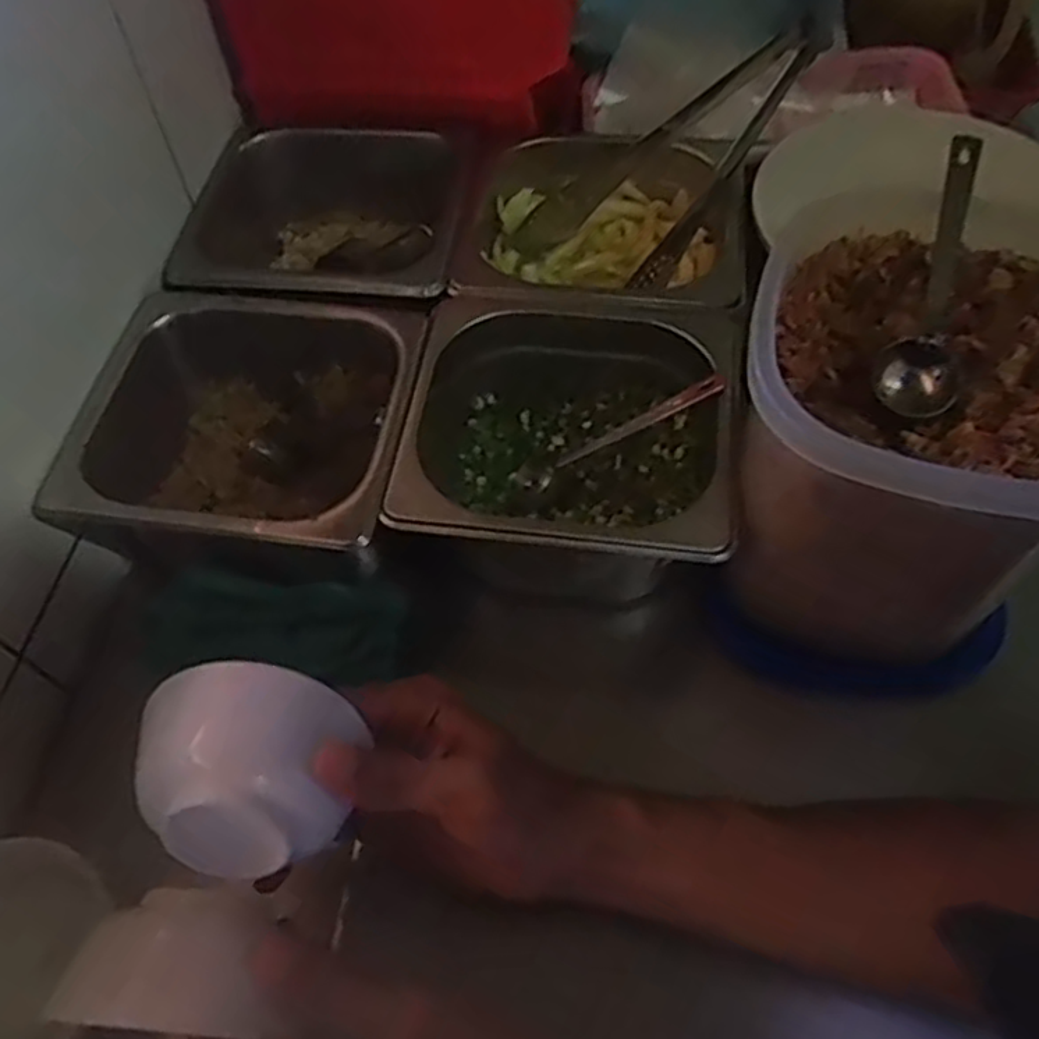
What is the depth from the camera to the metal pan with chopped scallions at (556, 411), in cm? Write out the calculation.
Opposite edges: (385, 490), (733, 487)
True size across the line of sight ≈ 19.4 cm
Size in pixels = √((733 - 385)² + (490 - 487)²) = 348 px
Focal length ≈ 870 px
Depth = focal length × true size / size in pixels = 870 × 19.4 / 348 = 48.5 cm
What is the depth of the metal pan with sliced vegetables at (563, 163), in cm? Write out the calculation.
Opposite edges: (461, 236), (745, 243)
True size across the line of sight ≈ 18.3 cm
Size in pixels = √((745 - 461)² + (243 - 236)²) = 284 px
Depth = focal length × true size / size in pixels = 870 × 18.3 / 284 = 56.1 cm
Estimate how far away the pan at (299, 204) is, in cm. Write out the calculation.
Opposite edges: (190, 212), (457, 224)
True size across the line of sight ≈ 17.9 cm
Size in pixels = √((457 - 190)² + (224 - 212)²) = 267 px
Depth = focal length × true size / size in pixels = 870 × 17.9 / 267 = 58.3 cm
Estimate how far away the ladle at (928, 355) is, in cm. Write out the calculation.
Opposite edges: (953, 138), (926, 420)
True size across the line of sight ≈ 12.9 cm
Size in pixels = √((953 - 926)² + (420 - 138)²) = 283 px
Depth = focal length × true size / size in pixels = 870 × 12.9 / 283 = 39.7 cm
